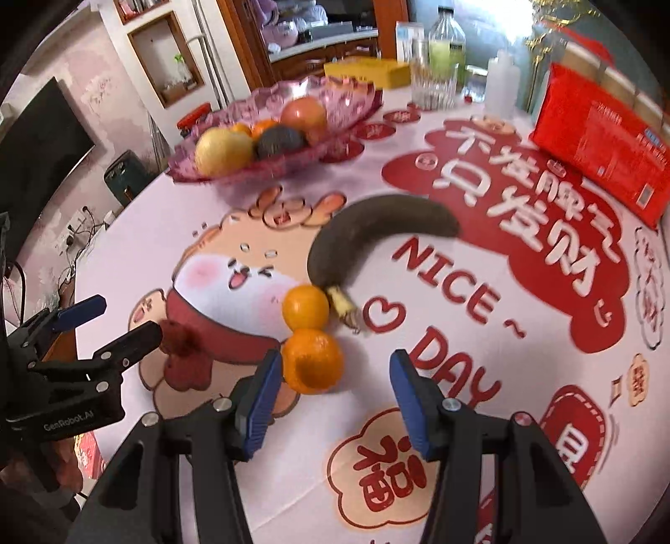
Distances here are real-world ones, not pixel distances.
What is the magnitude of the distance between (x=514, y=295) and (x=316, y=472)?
196mm

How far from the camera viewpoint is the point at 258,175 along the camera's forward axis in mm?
205

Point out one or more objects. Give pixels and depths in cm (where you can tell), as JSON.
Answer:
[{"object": "blackened banana", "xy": [377, 234], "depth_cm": 20.2}, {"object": "bottle", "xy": [448, 45]}, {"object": "red carton", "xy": [603, 138]}]

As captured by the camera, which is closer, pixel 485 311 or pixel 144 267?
pixel 485 311

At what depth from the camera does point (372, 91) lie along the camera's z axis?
23.5cm

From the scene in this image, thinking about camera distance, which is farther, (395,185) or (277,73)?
(277,73)

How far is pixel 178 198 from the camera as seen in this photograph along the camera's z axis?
309mm

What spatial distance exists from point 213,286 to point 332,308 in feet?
0.383

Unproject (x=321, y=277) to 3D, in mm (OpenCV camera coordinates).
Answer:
(-10, -7, 182)

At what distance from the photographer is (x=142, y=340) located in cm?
12.0

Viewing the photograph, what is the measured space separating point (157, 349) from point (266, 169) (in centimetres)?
19.4

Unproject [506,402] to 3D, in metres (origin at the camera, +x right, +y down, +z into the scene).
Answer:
(0.117, 0.079, 0.134)

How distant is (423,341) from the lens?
167mm

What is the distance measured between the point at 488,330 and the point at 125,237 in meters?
0.485

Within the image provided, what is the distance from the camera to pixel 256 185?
28.0 centimetres

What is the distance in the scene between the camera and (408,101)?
13.69 inches

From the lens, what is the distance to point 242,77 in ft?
2.872

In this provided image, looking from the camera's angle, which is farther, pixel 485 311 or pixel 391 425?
pixel 485 311
